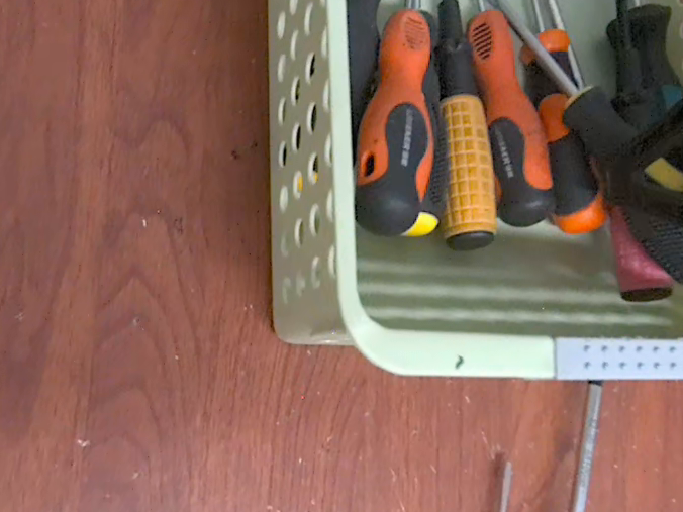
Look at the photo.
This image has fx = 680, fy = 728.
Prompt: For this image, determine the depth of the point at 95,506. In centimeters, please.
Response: 21.1 cm

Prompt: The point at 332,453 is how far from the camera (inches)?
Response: 9.7 in

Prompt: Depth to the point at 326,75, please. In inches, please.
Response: 7.7 in

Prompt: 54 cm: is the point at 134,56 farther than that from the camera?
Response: No

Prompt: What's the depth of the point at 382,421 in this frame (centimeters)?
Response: 25.8 cm

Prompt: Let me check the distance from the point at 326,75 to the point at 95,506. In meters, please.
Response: 0.146 m

